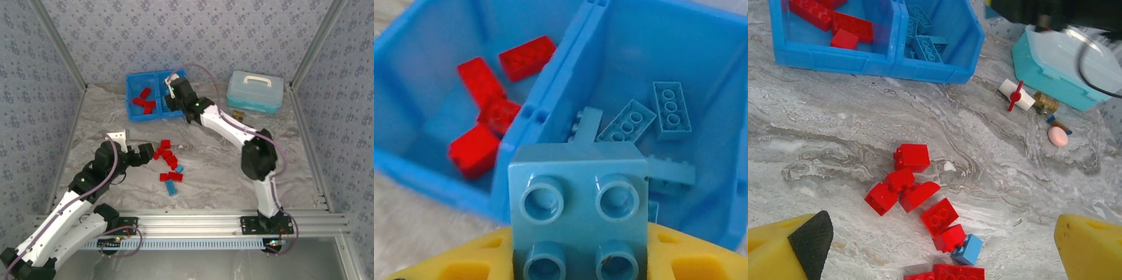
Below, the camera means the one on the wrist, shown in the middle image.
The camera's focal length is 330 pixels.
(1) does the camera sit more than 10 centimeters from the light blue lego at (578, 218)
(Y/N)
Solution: N
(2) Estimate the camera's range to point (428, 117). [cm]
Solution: 35.4 centimeters
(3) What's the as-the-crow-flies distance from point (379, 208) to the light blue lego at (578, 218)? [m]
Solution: 0.301 meters
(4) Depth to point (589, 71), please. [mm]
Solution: 317 millimeters
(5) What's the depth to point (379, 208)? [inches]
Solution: 12.4 inches
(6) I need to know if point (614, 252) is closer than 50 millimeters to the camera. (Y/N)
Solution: N
